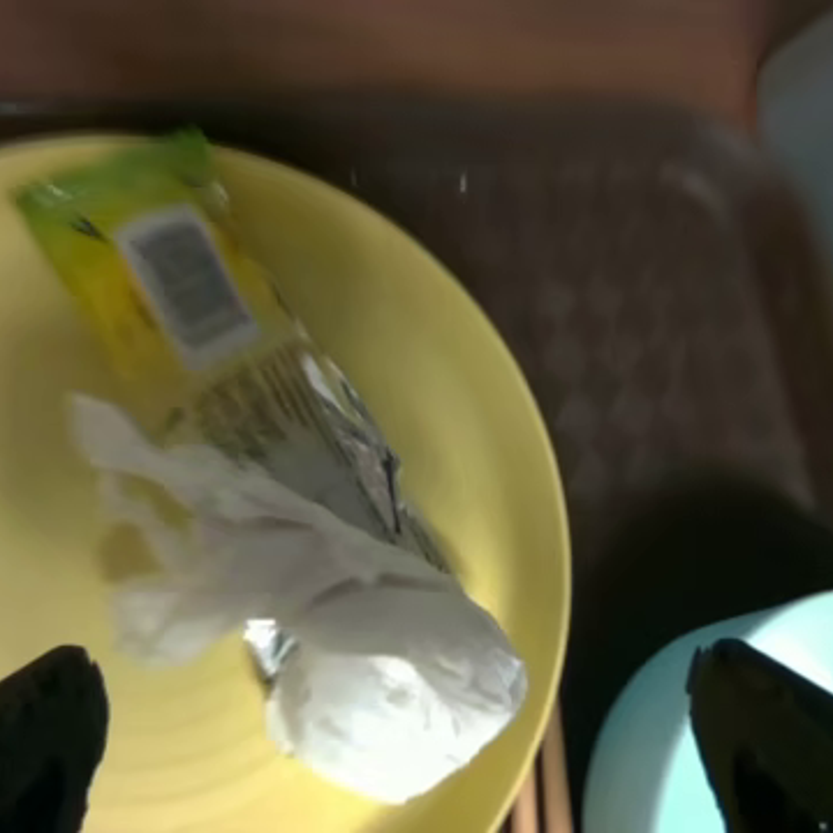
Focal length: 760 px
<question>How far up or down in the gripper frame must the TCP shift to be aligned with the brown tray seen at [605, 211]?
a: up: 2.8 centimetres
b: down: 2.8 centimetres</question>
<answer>a</answer>
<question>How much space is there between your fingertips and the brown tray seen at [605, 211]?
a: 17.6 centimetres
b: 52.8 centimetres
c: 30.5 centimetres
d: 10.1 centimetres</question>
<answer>a</answer>
